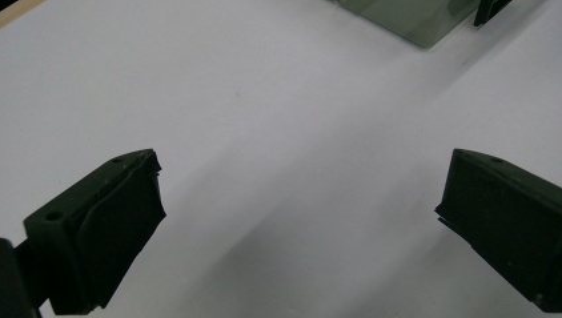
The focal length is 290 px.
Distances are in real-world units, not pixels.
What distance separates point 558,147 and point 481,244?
0.241ft

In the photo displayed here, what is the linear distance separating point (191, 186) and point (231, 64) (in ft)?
0.251

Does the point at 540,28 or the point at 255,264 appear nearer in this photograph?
the point at 255,264

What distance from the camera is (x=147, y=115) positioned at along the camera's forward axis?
0.163 m

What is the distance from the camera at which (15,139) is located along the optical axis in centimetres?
17.6

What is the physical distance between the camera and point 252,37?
0.174 metres

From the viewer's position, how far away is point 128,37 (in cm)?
20.1

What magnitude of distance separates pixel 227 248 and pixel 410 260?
0.069 metres

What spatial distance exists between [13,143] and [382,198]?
21.5 centimetres

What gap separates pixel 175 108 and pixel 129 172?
0.311 ft

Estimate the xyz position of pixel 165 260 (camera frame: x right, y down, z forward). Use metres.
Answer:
(-0.048, 0.042, 0.120)

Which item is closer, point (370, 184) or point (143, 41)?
point (370, 184)

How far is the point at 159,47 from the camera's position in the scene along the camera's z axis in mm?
189

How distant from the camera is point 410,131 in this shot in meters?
0.124

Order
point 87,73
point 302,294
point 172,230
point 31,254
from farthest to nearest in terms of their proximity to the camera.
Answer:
point 87,73 > point 172,230 > point 302,294 > point 31,254

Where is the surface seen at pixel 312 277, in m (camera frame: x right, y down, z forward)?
(0.011, 0.043, 0.105)

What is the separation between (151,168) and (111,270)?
28 mm

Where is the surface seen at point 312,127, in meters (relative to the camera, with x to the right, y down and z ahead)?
(0.015, -0.015, 0.136)

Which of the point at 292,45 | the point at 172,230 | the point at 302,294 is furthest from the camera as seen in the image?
the point at 292,45

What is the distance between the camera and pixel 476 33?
14.0 cm

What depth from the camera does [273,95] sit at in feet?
0.490

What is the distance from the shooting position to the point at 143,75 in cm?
17.9
